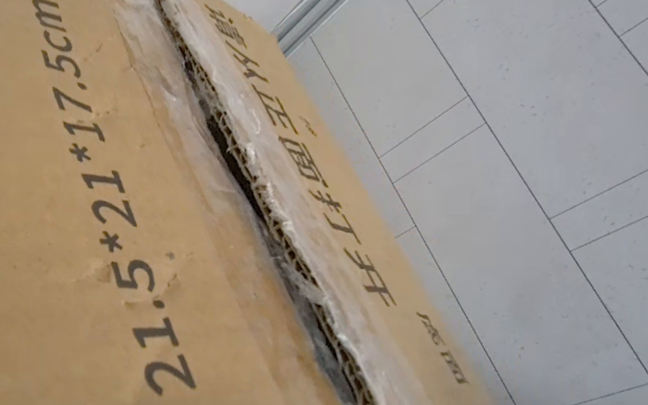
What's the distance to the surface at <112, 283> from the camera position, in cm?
Maybe 10.8 centimetres.

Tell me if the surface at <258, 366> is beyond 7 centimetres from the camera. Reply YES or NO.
YES

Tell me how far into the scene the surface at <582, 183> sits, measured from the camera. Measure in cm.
About 70.4 centimetres from the camera.

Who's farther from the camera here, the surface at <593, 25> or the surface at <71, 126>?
The surface at <593, 25> is deeper.

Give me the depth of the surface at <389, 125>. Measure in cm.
It's about 79.9 centimetres away.

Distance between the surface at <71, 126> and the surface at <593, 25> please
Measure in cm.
~67.8 centimetres

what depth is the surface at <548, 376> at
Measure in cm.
71.2 centimetres, roughly.

